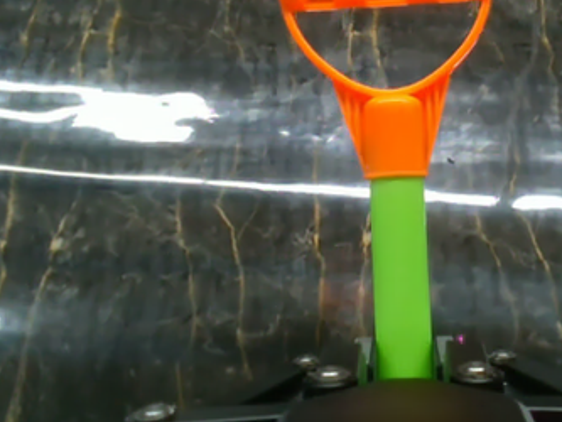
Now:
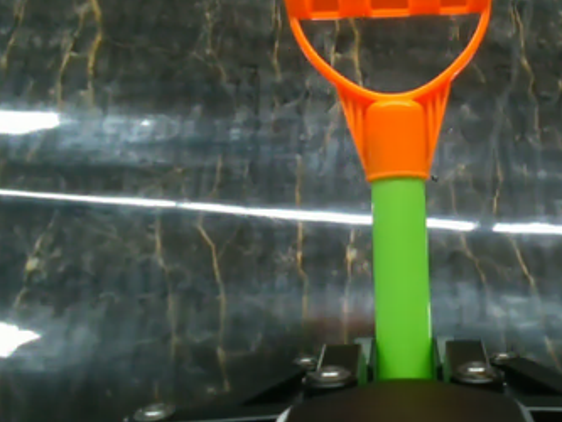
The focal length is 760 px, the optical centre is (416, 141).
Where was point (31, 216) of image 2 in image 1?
[54, 197]
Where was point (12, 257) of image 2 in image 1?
[37, 237]
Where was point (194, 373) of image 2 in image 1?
[215, 354]
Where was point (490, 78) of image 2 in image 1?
[509, 56]
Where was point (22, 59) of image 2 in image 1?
[43, 37]
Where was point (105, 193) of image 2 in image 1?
[127, 172]
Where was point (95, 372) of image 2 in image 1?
[119, 351]
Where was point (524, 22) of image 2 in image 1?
out of view
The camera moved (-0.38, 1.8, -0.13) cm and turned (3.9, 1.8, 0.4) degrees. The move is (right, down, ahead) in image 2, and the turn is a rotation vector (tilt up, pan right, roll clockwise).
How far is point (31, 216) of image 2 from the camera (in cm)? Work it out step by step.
Match in image 1: (54, 197)
Lens distortion: small
Corrected for the turn = (54, 197) rotated by (-3.9, -1.8, -0.4) degrees = (22, 253)
Shift in y = 253 - 216 = 37 px
Pixels from centre = 253 - 141 = 112 px
Depth = (focal length · move down - pixels from centre · move ahead) / shift = (760 · 1.8 - 112 · (-0.13)) / 37 = (1368 - (-14.56)) / 37 = 1382.56 / 37 = 37.4 cm
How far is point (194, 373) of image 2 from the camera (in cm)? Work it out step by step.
Match in image 1: (215, 354)
Lens distortion: small
Corrected for the turn = (215, 354) rotated by (-3.9, -1.8, -0.4) degrees = (186, 415)
Shift in y = 415 - 373 = 42 px
Pixels from centre = 415 - 141 = 274 px
Depth = (focal length · move down - pixels from centre · move ahead) / shift = (760 · 1.8 - 274 · (-0.13)) / 42 = (1368 - (-35.62)) / 42 = 1403.62 / 42 = 33.4 cm
